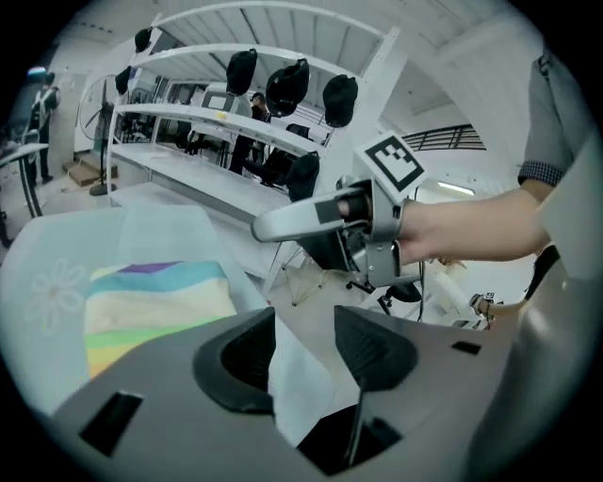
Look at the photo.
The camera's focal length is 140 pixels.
* **pixel 215,158 range from camera (m):** 2.55
* **lens-to-pixel 256,186 distance (m):** 1.09
* **point-to-point distance pixel 256,186–pixel 194,221 (m):** 0.83
* **distance camera to pixel 219,126 (m):** 0.98
